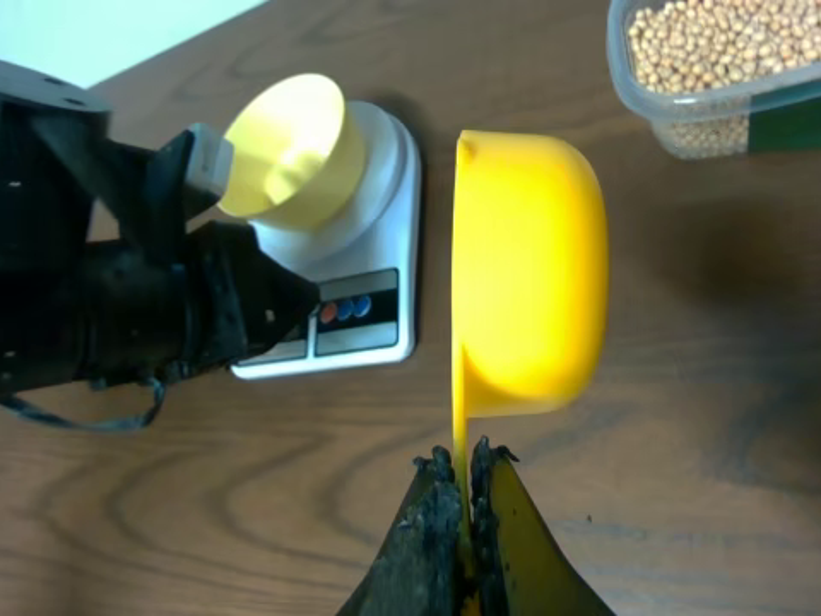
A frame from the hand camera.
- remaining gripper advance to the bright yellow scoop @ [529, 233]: 2.4 centimeters.
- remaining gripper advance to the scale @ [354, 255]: 30.3 centimeters.
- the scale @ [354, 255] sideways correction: 6.9 centimeters left.
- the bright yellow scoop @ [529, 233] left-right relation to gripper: Right.
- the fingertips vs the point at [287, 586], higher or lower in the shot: Higher.
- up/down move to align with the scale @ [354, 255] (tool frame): 6.2 centimeters down.
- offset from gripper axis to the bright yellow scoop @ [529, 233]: 1.4 centimeters right, then 4.1 centimeters up.
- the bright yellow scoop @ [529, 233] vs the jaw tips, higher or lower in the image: Higher.
